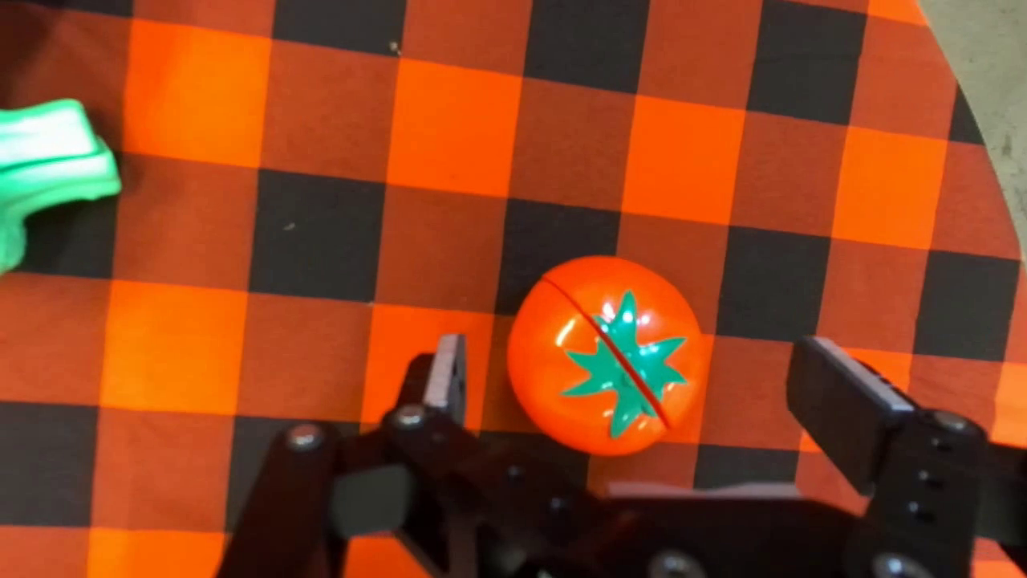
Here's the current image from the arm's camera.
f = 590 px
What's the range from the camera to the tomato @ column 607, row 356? 0.178 meters
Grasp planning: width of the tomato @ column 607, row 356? 0.064 meters
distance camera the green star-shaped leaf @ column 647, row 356 0.180 meters
